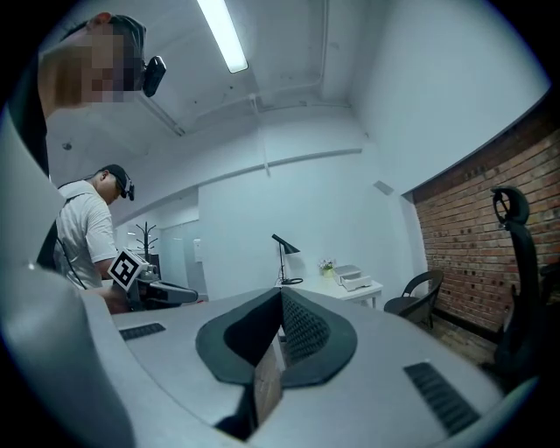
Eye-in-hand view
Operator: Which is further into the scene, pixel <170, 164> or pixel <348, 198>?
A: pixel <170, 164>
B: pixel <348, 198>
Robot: A
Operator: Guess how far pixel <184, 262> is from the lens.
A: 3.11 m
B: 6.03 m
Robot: A
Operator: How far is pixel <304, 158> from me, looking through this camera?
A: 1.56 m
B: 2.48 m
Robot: A
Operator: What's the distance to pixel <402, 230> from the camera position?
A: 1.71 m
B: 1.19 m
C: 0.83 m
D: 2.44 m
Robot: B
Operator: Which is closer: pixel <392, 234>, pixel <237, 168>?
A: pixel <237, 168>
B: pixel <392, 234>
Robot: B
